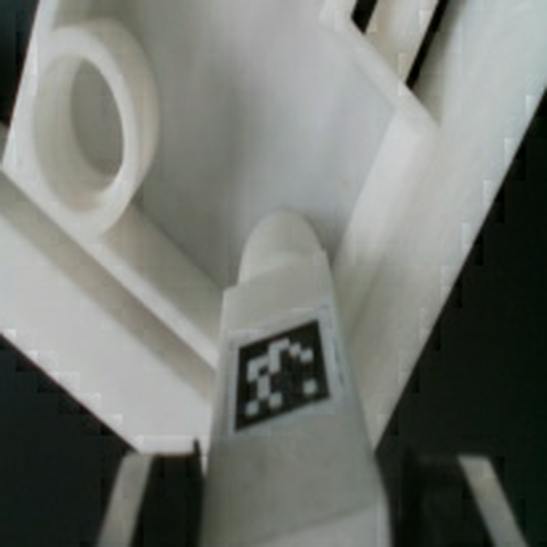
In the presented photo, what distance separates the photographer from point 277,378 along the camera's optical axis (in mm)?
80

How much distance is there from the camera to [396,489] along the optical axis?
0.178 m

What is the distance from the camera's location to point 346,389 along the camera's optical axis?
0.245ft

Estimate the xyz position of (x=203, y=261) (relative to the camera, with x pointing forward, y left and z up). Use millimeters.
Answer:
(152, 26, 2)

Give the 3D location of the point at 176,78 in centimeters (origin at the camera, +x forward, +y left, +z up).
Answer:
(13.8, 3.2, 3.6)

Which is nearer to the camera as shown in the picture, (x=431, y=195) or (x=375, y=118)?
(x=431, y=195)

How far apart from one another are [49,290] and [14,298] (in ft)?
0.034

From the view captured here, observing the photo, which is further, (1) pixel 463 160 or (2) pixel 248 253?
(2) pixel 248 253

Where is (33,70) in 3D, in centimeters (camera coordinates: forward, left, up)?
(11.2, 6.4, 3.0)

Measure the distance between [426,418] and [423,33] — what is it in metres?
0.089

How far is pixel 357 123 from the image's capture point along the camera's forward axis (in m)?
0.143

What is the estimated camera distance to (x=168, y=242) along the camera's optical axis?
0.148m

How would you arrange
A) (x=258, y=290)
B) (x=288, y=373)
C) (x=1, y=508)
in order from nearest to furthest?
(x=288, y=373), (x=258, y=290), (x=1, y=508)

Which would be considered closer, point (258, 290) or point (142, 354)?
point (258, 290)

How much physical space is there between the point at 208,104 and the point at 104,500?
0.343 feet

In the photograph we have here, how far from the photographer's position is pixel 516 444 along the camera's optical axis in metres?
0.175

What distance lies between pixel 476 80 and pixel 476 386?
8.0 centimetres

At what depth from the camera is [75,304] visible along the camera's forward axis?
0.129 metres

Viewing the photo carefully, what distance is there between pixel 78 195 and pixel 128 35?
3.2 cm

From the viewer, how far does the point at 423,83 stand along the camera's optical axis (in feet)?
0.441

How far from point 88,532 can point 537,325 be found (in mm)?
189

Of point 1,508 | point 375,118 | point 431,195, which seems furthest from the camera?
point 1,508

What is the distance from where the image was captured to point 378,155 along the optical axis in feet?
0.474
